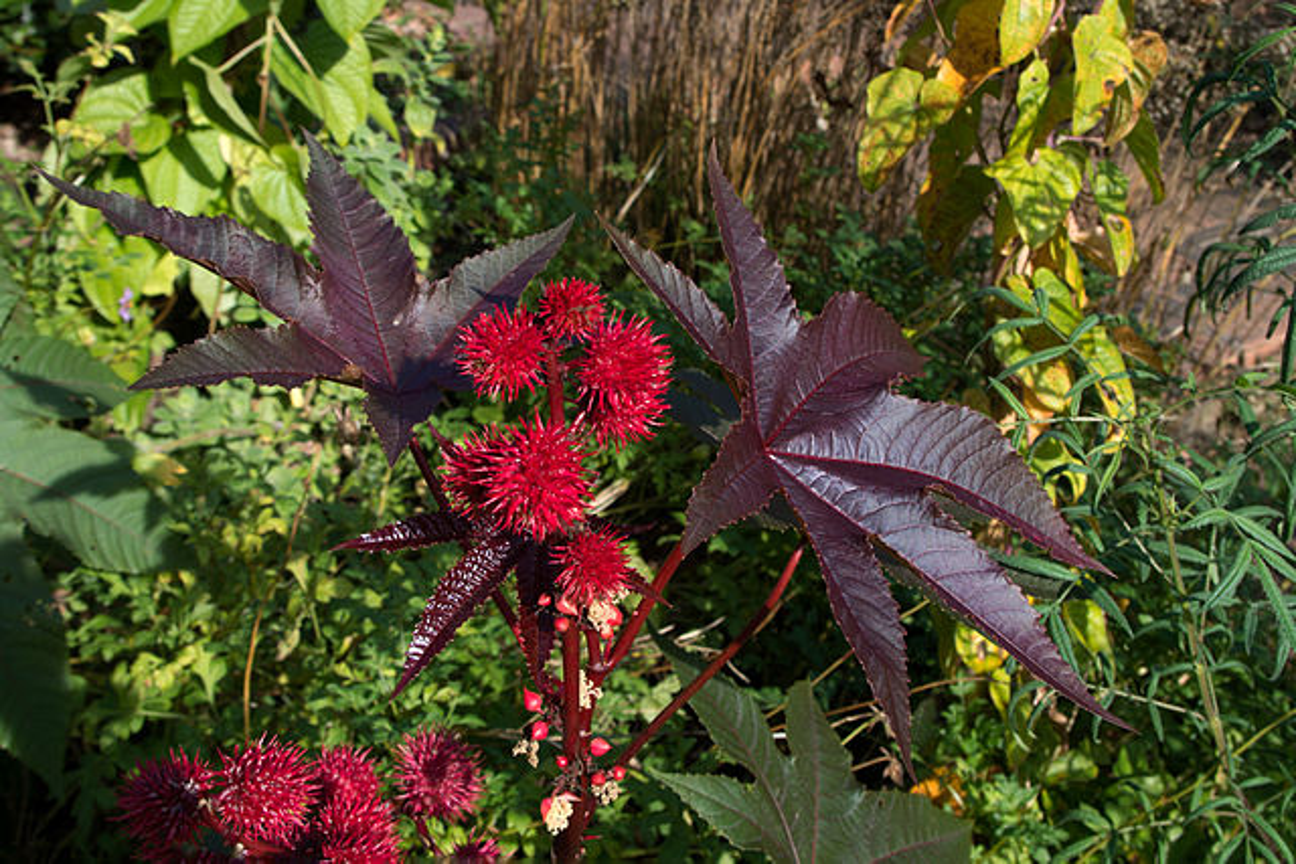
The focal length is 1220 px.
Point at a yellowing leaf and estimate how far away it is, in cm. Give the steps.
Location: (1037, 191)
Opposite edges: (1035, 154), (1041, 243)
Size in pixels = √((1041 - 1035)² + (243 - 154)²) = 89 px
Real size ≈ 5.1 cm
Distance from the camera = focal length × real size / size in pixels = 1220 × 5.1 / 89 = 69.9 cm
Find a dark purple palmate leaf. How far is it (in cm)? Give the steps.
Location: (859, 462)
Opposite edges: (610, 231), (1120, 723)
Size in pixels = √((1120 - 610)² + (723 - 231)²) = 709 px
Real size ≈ 20.7 cm
Distance from the camera = focal length × real size / size in pixels = 1220 × 20.7 / 709 = 35.6 cm
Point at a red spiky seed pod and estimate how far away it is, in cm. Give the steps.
Location: (624, 379)
Opposite edges: (620, 444), (626, 320)
Size in pixels = √((626 - 620)² + (444 - 320)²) = 124 px
Real size ≈ 3.5 cm
Distance from the camera = focal length × real size / size in pixels = 1220 × 3.5 / 124 = 34.4 cm
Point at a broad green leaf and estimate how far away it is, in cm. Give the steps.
Location: (732, 810)
Opposite edges: (655, 771), (792, 858)
Size in pixels = √((792 - 655)² + (858 - 771)²) = 162 px
Real size ≈ 5.6 cm
Distance from the camera = focal length × real size / size in pixels = 1220 × 5.6 / 162 = 42.2 cm
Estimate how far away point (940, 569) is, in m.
0.344
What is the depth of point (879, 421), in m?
0.367
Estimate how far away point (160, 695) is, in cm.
66.5
